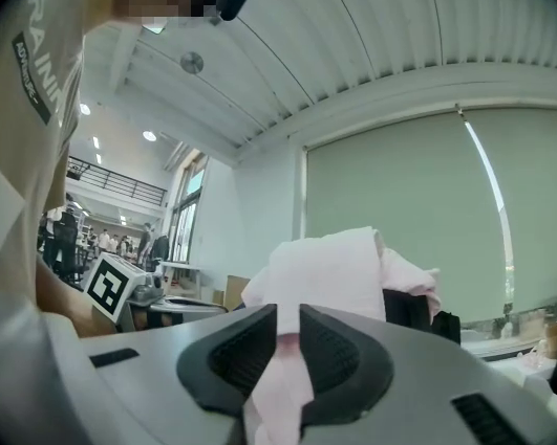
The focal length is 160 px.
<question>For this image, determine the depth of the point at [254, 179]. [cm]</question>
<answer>It's about 203.8 centimeters away.</answer>
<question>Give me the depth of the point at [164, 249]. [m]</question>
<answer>About 4.443 meters.</answer>
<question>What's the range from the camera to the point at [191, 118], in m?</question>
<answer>It's roughly 1.825 meters from the lens.</answer>
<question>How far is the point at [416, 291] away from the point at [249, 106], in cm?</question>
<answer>Estimated: 217.1 centimeters.</answer>
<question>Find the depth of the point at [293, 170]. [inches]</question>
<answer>The camera is 64.5 inches from the point at [293, 170].</answer>
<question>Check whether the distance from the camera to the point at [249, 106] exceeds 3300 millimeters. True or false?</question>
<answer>False</answer>
